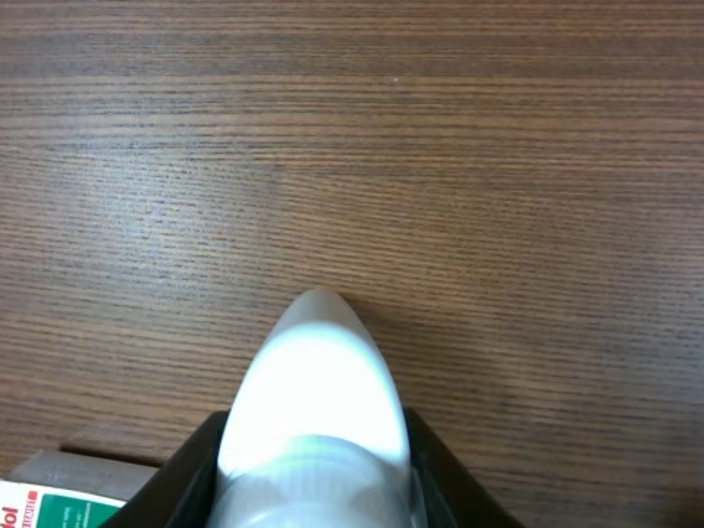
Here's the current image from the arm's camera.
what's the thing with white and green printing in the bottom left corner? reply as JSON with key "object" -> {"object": "box"}
Please report the distance between the lens and the white rounded cap at (317, 396). Give it in centimetres. Return JSON. -> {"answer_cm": 8.1}
Depth of the point at (584, 248) from the viewer? Give it in centimetres. Return JSON. -> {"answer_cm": 17.0}
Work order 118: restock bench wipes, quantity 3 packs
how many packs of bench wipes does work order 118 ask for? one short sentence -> Work order 118 asks for 3 packs.
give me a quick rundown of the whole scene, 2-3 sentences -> A brown wood-grain surface fills most of the view. At the bottom centre there's a glossy white rounded object with dark gripper parts on either side of it. A partly visible box with white, green and red printing sits in the bottom left corner.
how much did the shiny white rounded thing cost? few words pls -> Can't tell from a photo.
Can you tell how far the point at (179, 361) is from the camera? Give it in centimetres. Return JSON. -> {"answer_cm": 16.9}
